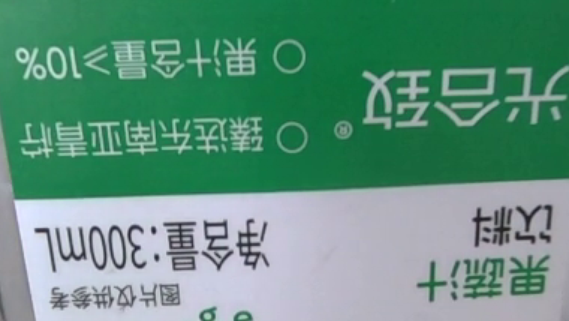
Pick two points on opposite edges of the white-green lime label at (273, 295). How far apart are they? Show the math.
Real size ≈ 5.2 cm
Opposite edges: (32, 295), (562, 295)
Size in the image = 562 - 32 = 530 px
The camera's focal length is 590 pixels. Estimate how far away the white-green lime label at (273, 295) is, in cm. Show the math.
Distance = focal length * real size / size in the image = 590 * 5.2 / 530 = 5.8 cm
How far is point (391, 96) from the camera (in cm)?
5.3
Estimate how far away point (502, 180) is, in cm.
5.6
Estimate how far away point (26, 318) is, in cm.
5.8
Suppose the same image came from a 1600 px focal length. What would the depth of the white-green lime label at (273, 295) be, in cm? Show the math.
Distance = focal length * real size / size in the image = 1600 * 5.2 / 530 = 15.7 cm
